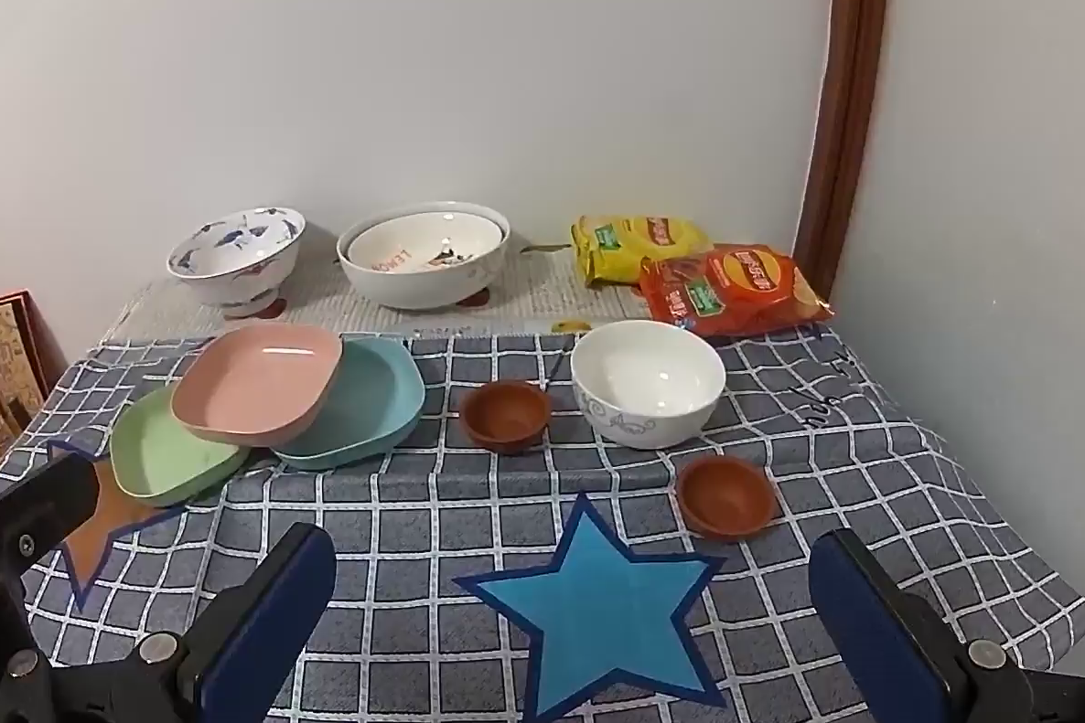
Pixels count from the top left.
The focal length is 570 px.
Quick check: the white bowl at [645, 379] wider than 5 cm? Answer yes or no.
Yes

If you stretched a string from the pink plate at [259, 384] straight to the white bowl at [645, 379], how long would it be? In centimetres, please. Roughly is fine.
34

How far is the teal plate at [370, 409] from where the picture was taken? In centimetres, please. Roughly is fine.
47

